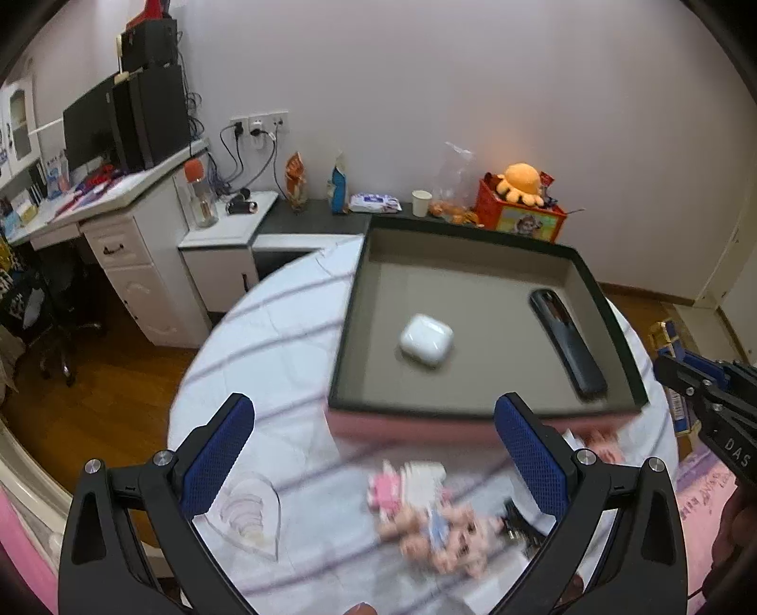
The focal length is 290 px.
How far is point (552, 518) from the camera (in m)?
0.156
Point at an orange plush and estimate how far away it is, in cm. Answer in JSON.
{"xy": [520, 180], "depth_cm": 87.8}
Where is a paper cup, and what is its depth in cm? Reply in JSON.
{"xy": [421, 202], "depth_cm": 103.8}
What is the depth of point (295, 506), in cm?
16.9
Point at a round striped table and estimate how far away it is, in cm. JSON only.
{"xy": [265, 341], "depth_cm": 26.9}
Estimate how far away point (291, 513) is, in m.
0.164
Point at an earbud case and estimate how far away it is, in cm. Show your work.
Position in the image: (426, 339)
Edges: (404, 328), (449, 351)
Size in the image = √((449 − 404)² + (351 − 328)²) = 51 px
Real size ≈ 4.5 cm
Distance = focal length × real size / size in the image = 290 × 4.5 / 51 = 25.6 cm
